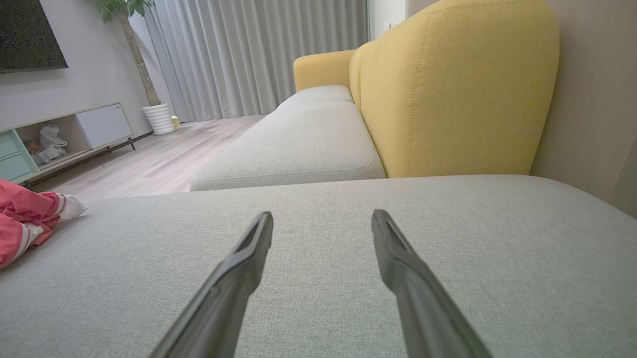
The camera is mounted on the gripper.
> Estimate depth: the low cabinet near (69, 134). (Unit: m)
2.05 m
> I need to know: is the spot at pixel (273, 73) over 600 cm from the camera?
No
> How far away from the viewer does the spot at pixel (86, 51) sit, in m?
2.39 m
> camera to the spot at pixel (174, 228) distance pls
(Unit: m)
0.37 m
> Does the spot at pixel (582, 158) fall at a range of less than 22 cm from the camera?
No
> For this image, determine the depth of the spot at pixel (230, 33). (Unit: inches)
130 in
